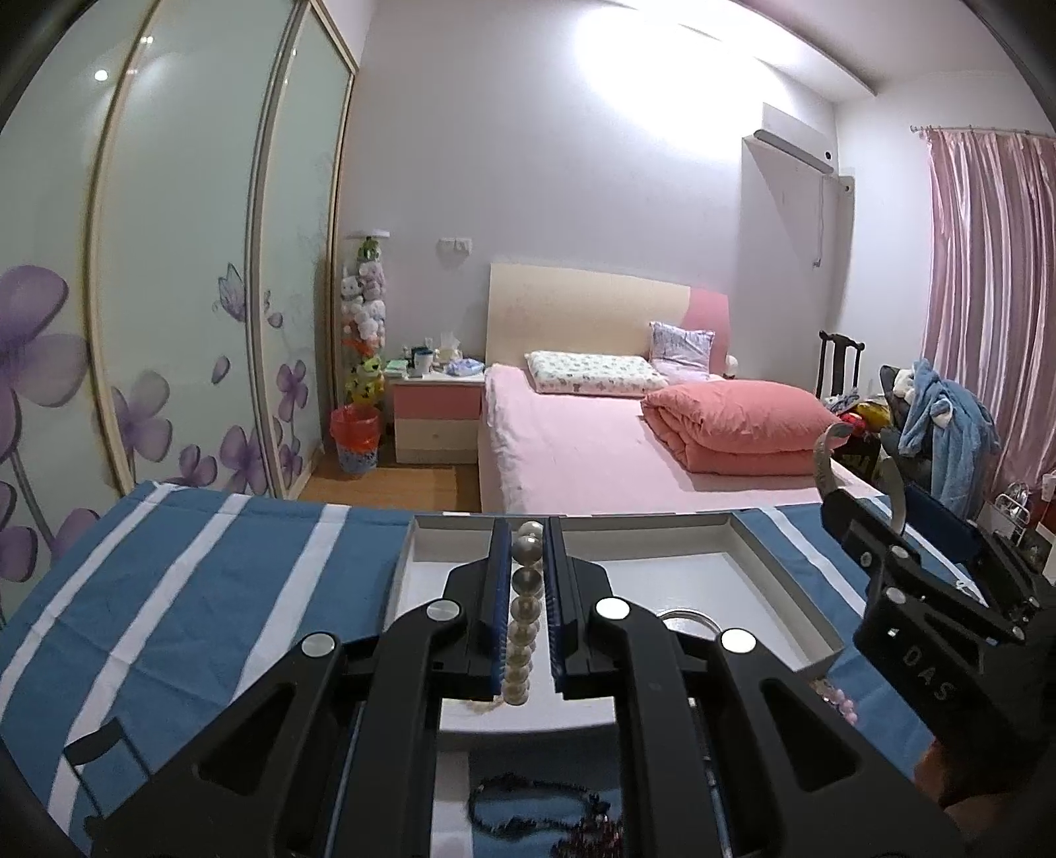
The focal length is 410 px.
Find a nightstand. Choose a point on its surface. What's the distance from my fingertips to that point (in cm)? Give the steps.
Where the fingertips would meet: pixel (525, 535), depth ≈ 13.1 cm
Nightstand: pixel (434, 409), depth ≈ 194.2 cm
Ahead = object depth − fingertip depth = 194.2 − 13.1 = 181.1 cm
Right of the fingertips ≈ -44.4 cm
Down from the fingertips ≈ -12.8 cm
Total distance = √(ahead² + right² + down²) = √(181.1² + (-44.4)² + (-12.8)²) = 186.9 cm
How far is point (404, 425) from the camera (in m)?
1.957
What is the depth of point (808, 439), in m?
1.168
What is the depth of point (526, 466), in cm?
120.0
